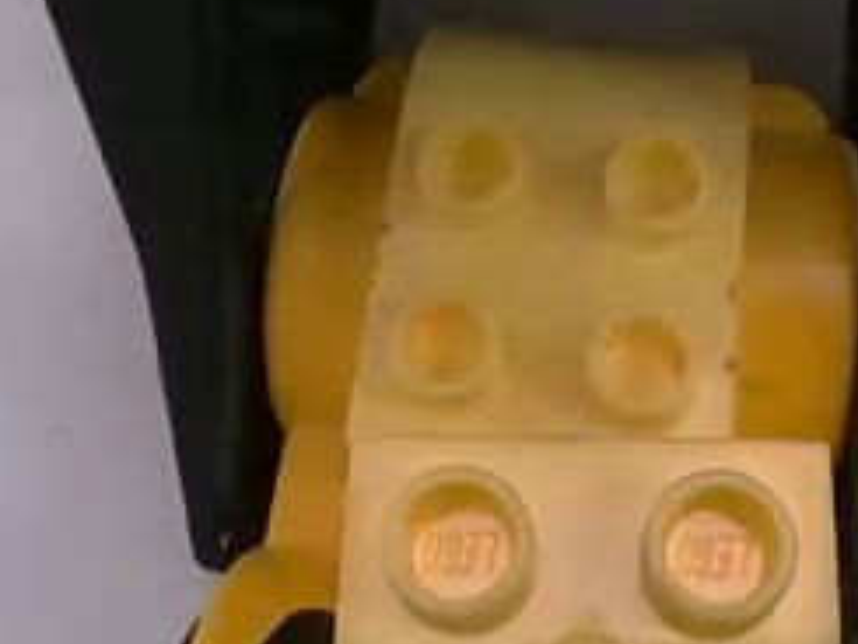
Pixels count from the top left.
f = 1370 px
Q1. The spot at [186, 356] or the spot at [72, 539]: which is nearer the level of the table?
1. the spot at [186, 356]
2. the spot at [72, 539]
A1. 2.

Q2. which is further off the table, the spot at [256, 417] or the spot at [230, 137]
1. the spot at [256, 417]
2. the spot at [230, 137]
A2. 2.

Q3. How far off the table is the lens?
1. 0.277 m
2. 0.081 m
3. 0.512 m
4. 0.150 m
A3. 4.

